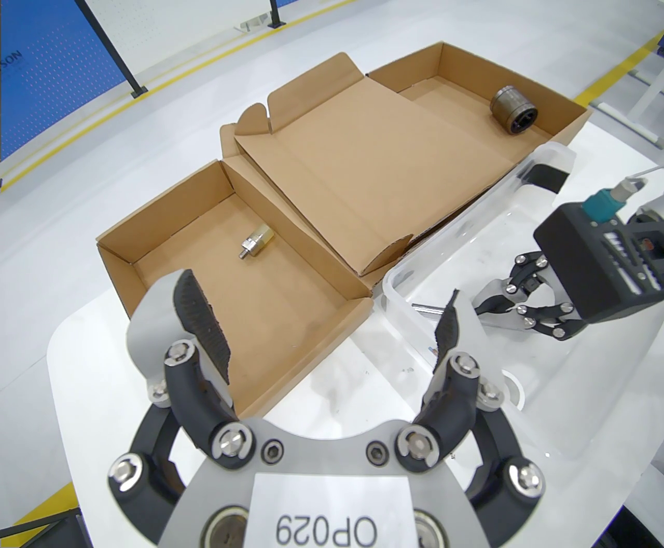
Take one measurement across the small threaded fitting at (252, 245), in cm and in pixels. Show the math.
Real size ≈ 6.1 cm
Opposite edges: (240, 258), (270, 228)
Size in pixels = √((270 - 240)² + (258 - 228)²) = 42 px
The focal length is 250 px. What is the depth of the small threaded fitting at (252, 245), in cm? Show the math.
Depth = focal length · real size / size in pixels = 250 · 6.1 / 42 = 36.3 cm
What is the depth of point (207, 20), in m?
1.995
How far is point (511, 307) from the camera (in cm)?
23.7
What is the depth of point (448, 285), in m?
0.318
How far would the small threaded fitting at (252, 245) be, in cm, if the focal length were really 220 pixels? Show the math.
Depth = focal length · real size / size in pixels = 220 · 6.1 / 42 = 32.0 cm
